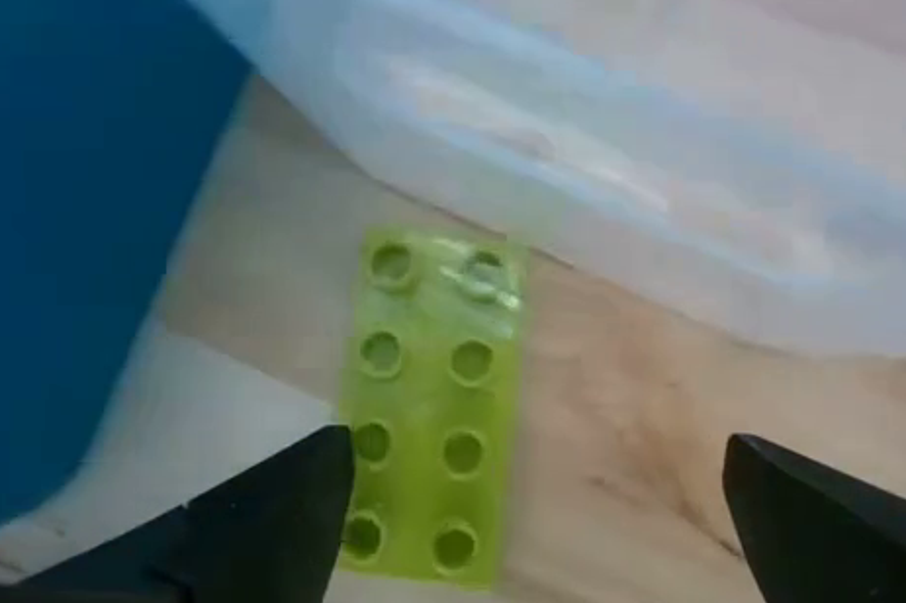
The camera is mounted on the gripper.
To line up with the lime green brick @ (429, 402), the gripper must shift left.
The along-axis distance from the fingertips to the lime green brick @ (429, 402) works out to 0.5 inches.
